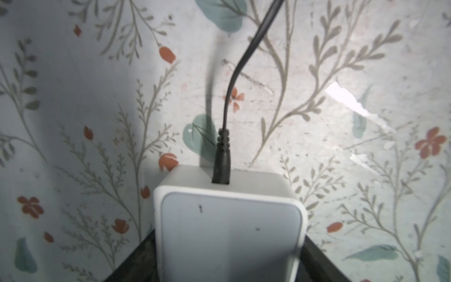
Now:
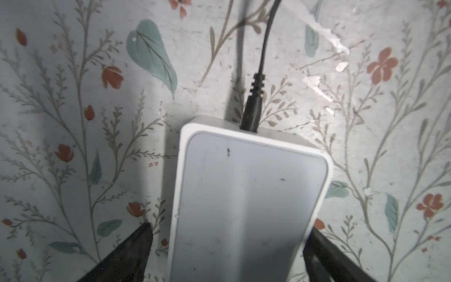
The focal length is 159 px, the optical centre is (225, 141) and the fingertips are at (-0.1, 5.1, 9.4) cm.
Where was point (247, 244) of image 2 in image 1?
out of view
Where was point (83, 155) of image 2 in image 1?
[137, 228]
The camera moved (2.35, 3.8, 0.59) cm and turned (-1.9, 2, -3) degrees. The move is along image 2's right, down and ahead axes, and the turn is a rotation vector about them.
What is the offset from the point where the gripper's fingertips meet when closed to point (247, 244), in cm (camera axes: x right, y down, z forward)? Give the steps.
In image 1: out of view, so can't triangulate
Estimated depth ≈ 8.4 cm
Right of the camera ≈ 1.2 cm
Down from the camera ≈ 5.2 cm
From the fingertips = (right, down, depth) - fingertips = (1.2, 5.2, 8.4) - (-0.1, 5.1, 9.4) = (1.3, 0.1, -1.0) cm
Is that point where the fingertips would close? yes
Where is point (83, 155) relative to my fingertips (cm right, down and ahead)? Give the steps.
In image 1: (137, 228)
Lens distortion: small, but non-square pixels can throw off triangulation
Estimated depth ≈ 9.7 cm
Right of the camera = (x - centre x) · depth / focal length = (83 - 225) · 9.7 / 159 = -8.7 cm
Down from the camera = (y - centre y) · depth / focal length = (155 - 141) · 9.7 / 159 = 0.9 cm
From the fingertips = (right, down, depth) - fingertips = (-8.7, 0.9, 9.7) - (-0.1, 5.1, 9.4) = (-8.6, -4.2, 0.3) cm
Is that point where the fingertips would close? no
